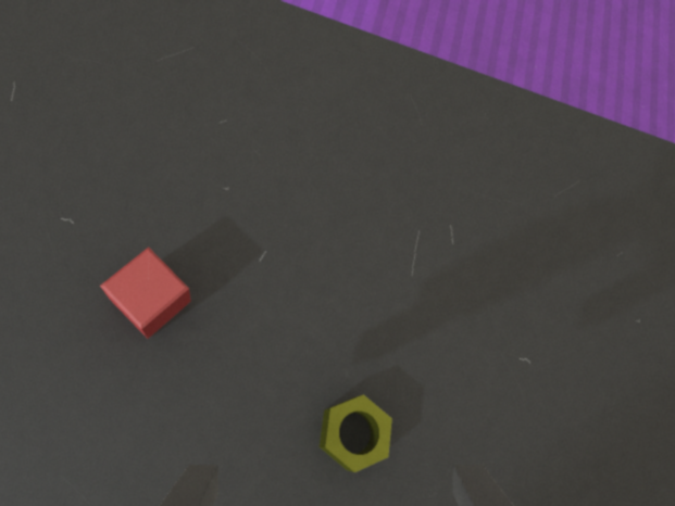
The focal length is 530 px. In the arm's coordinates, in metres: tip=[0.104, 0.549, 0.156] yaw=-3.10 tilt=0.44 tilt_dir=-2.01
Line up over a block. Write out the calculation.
Block: pixel (147, 292)
Spot straight below the gripper: (304, 468)
Gap right in the image ~ -0.065 m
Gap up in the image ~ 0.064 m
Image right, in the arm's axes = (cos(yaw), sin(yaw)) = (cos(-3.10), sin(-3.10)) = (-0.999, -0.042)
Image up, in the arm's axes = (-sin(yaw), cos(yaw)) = (0.042, -0.999)
Move = gap right * image right + gap up * image up = -0.065 * (-0.999, -0.042) + 0.064 * (0.042, -0.999) = (0.068, -0.061) m
New position = tip + move = (0.104, 0.549) + (0.068, -0.061) = (0.172, 0.488) m
Distance to move = sqrt(0.068**2 + (-0.061)**2) = 0.091 m
Lined up before the move (within 0.02 m)? 0.091 >= 0.02, so no
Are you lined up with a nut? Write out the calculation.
Nut: pixel (376, 433)
Spot straight below the gripper: (304, 468)
Gap right in the image ~ 0.028 m
Gap up in the image ~ 0.014 m
Image right, in the arm's axes = (cos(yaw), sin(yaw)) = (cos(-3.10), sin(-3.10)) = (-0.999, -0.042)
Image up, in the arm's axes = (-sin(yaw), cos(yaw)) = (0.042, -0.999)
Move = gap right * image right + gap up * image up = 0.028 * (-0.999, -0.042) + 0.014 * (0.042, -0.999) = (-0.027, -0.015) m
New position = tip + move = (0.104, 0.549) + (-0.027, -0.015) = (0.077, 0.534) m
Distance to move = sqrt((-0.027)**2 + (-0.015)**2) = 0.031 m
Lined up (within 0.02 m)? 0.031 >= 0.02, so no
